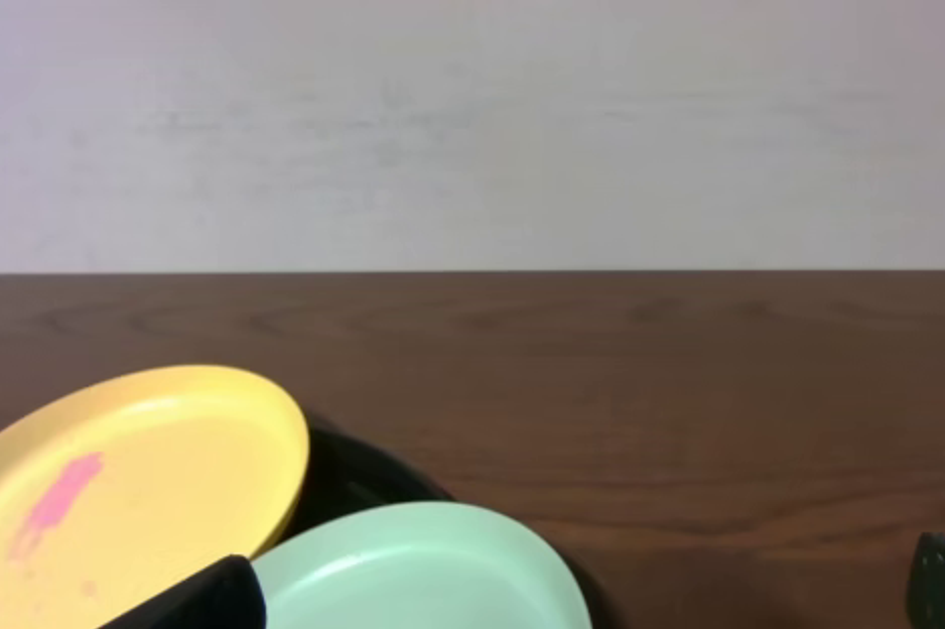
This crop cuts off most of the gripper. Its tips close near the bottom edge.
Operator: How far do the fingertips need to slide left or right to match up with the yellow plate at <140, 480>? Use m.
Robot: 0.239 metres left
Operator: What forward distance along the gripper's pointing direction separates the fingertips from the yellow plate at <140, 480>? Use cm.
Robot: ~22.8 centimetres
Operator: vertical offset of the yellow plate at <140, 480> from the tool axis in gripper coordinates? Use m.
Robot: 0.140 metres down
